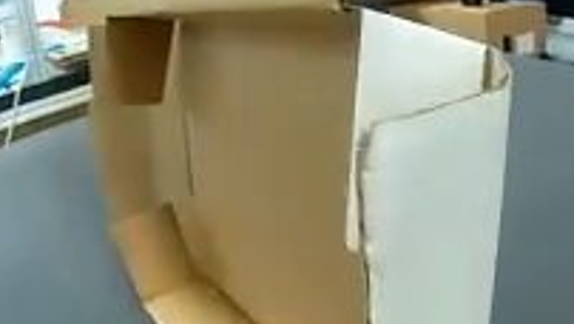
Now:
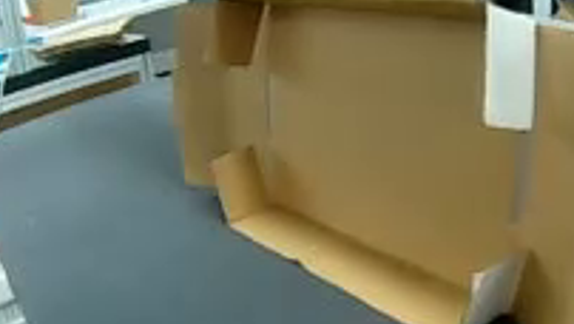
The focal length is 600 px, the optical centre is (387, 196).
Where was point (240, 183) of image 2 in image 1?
[153, 251]
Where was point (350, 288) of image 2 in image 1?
out of view
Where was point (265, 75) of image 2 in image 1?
[181, 113]
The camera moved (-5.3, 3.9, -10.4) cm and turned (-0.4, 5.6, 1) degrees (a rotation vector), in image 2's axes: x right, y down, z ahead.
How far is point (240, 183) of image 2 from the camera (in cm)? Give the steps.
Same point in image 1: (153, 251)
Lens distortion: too large to triangulate
Estimated depth ≈ 39.0 cm
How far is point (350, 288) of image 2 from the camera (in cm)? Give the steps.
Same point in image 1: out of view, so can't triangulate
Estimated depth ≈ 31.2 cm
